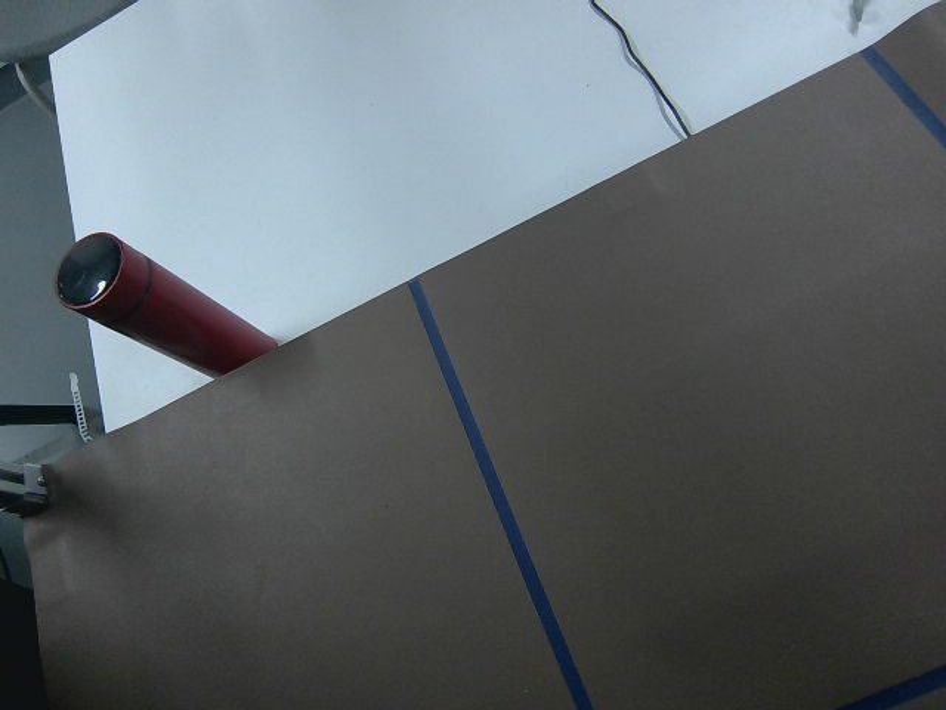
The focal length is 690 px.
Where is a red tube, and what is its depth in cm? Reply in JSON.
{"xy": [107, 281], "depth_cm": 50.9}
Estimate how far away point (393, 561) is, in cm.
50.3
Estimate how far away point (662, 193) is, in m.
0.540
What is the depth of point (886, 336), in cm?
46.1
